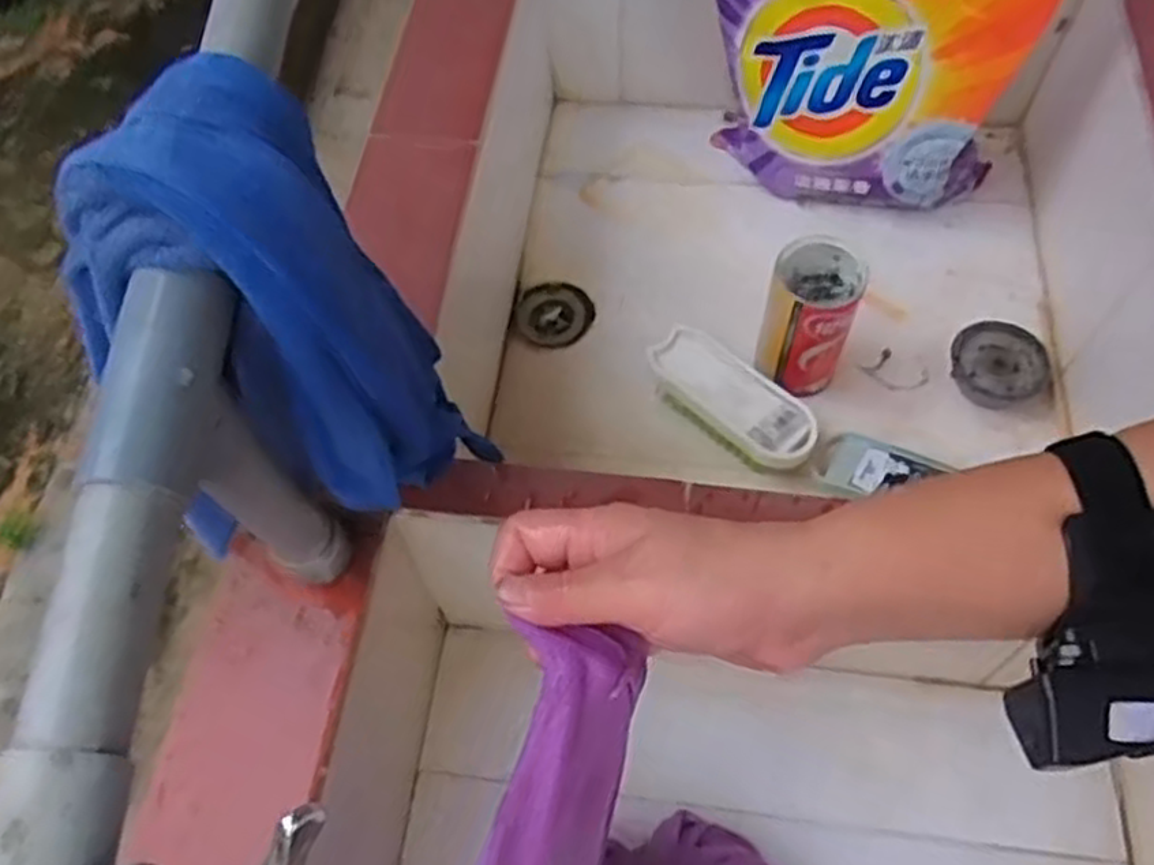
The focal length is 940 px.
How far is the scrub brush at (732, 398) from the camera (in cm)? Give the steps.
Opposite edges: (655, 345), (809, 455)
Actual span across the line of sight ≈ 14.6 cm
Apparent span = √((809 − 655)² + (455 − 345)²) = 189 px
Distance from the camera = focal length × actual span ÷ apparent span = 940 × 14.6 ÷ 189 = 72.6 cm
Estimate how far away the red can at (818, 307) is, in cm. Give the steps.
Opposite edges: (836, 239), (781, 387)
Actual span across the line of sight ≈ 12.0 cm
Apparent span = √((836 − 781)² + (387 − 239)²) = 158 px
Distance from the camera = focal length × actual span ÷ apparent span = 940 × 12.0 ÷ 158 = 71.4 cm
